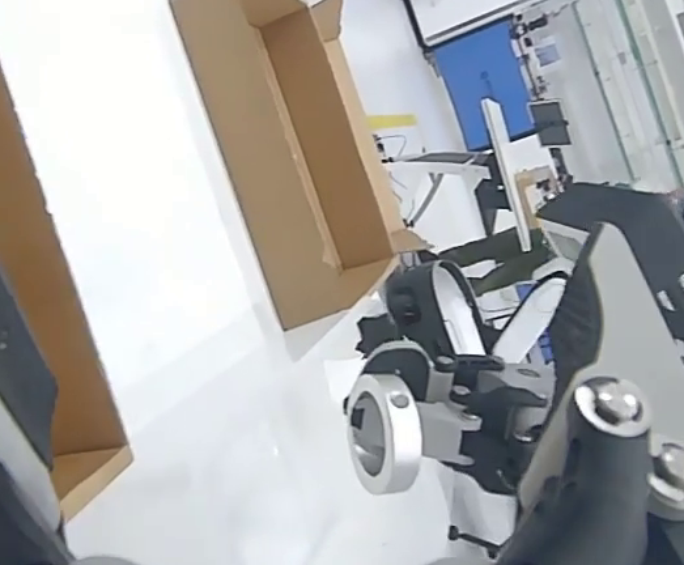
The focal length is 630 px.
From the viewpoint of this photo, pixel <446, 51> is 4.827m away.
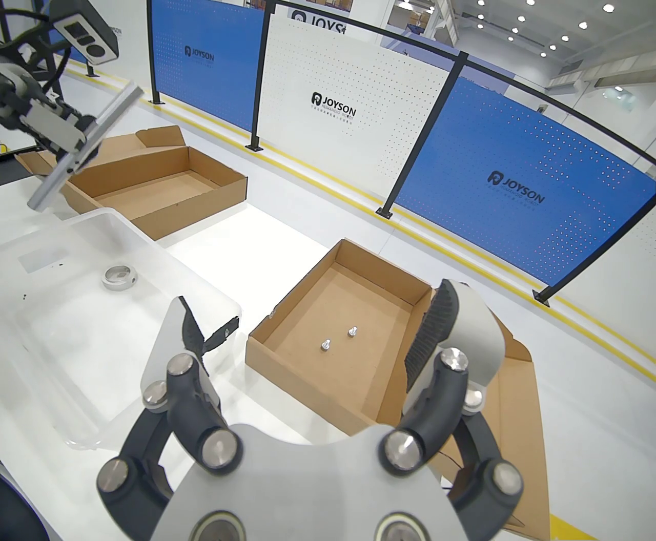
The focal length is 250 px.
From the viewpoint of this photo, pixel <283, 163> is 2.076m away.
